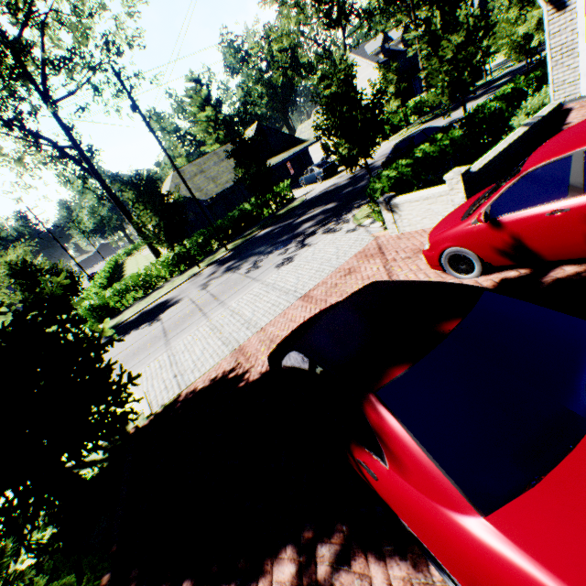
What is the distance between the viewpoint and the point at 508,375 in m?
1.76

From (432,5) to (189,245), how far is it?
20061 mm

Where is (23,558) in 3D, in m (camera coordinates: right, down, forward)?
(-5.33, 5.26, 5.79)

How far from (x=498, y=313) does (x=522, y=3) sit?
25.8 m

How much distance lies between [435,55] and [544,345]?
19097 mm

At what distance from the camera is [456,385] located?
1820 mm

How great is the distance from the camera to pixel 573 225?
3.66 metres

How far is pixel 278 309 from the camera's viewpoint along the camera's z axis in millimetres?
9859

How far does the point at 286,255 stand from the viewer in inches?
559

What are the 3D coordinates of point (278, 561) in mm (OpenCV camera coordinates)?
(-143, 2716, 2961)

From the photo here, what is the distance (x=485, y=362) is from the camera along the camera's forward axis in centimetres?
186

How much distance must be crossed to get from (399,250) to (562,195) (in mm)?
4895

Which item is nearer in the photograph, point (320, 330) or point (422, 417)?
point (422, 417)

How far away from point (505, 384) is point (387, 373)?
26.8 inches

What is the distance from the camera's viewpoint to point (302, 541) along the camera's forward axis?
2.99m

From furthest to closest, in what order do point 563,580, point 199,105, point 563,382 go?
point 199,105
point 563,382
point 563,580

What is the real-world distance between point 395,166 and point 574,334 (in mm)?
11260

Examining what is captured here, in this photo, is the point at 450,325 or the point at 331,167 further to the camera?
the point at 331,167

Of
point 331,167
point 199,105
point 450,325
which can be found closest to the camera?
point 450,325

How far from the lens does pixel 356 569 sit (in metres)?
2.54

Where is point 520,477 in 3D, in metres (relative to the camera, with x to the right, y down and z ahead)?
(1.12, 0.91, 1.44)

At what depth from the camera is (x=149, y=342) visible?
42.8 ft

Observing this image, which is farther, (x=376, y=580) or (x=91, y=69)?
(x=91, y=69)
